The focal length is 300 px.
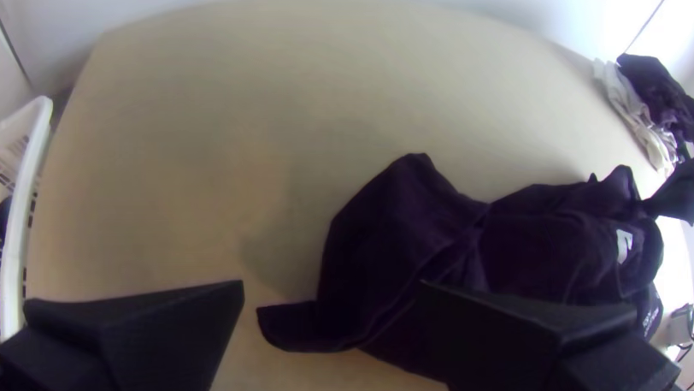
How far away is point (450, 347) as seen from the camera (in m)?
0.08

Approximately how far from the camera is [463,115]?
1.002ft

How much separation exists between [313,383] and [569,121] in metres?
0.49

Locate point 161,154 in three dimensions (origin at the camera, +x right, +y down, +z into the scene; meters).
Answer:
(-0.167, -0.040, 0.228)

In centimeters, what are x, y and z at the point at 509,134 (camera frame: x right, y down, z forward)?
(19.4, -7.4, 30.8)

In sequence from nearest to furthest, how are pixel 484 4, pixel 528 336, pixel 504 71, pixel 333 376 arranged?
pixel 528 336
pixel 333 376
pixel 504 71
pixel 484 4

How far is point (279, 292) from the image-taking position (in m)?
0.20

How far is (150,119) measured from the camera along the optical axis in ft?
0.80

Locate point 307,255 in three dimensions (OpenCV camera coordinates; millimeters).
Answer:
(-29, 44, 213)

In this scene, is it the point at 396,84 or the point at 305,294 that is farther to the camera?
the point at 396,84

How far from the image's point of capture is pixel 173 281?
18.6 centimetres

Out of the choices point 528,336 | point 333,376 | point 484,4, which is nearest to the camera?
point 528,336

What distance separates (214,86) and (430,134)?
0.738 ft

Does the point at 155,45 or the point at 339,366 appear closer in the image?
the point at 339,366

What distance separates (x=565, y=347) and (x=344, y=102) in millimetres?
275

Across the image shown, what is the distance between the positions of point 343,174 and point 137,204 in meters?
0.18

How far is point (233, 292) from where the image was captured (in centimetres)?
9.3

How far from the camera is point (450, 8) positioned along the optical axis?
0.43 meters

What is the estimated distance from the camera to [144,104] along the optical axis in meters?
0.25

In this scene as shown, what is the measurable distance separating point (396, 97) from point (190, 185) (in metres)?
0.22

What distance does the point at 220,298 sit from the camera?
0.08m

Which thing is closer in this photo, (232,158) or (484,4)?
(232,158)

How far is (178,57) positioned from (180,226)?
220 mm
